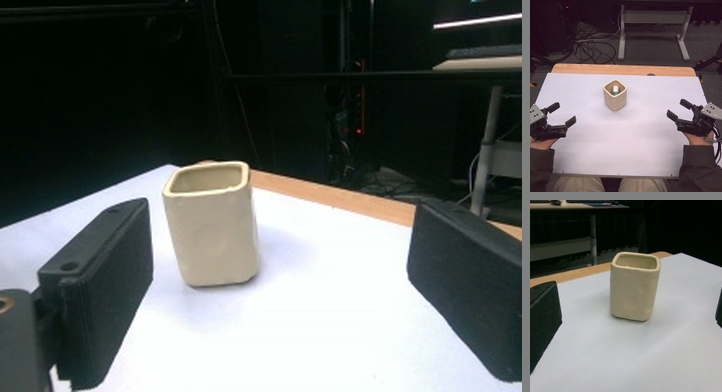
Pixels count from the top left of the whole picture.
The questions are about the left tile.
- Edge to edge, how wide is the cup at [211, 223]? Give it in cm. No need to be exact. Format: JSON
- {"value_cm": 8}
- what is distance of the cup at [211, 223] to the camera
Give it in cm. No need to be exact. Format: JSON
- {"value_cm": 33}
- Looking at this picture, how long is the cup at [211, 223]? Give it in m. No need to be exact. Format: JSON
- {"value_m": 0.13}
